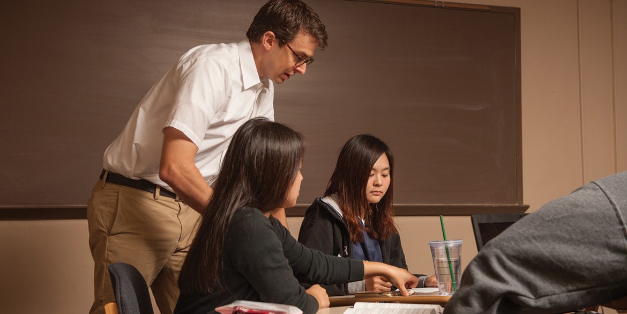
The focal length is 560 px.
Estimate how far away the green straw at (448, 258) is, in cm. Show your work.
Edge pixels: (440, 215), (455, 291)
Actual size ~ 21.1 cm
Apparent size = sqrt((455 - 440)**2 + (291 - 215)**2) = 77 px
Distance = focal length * actual size / apparent size = 560 * 21.1 / 77 = 153.5 cm
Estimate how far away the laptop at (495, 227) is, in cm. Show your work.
Edge pixels: (477, 250), (527, 213)
Actual size ~ 17.8 cm
Apparent size = sqrt((527 - 477)**2 + (250 - 213)**2) = 62 px
Distance = focal length * actual size / apparent size = 560 * 17.8 / 62 = 160.8 cm
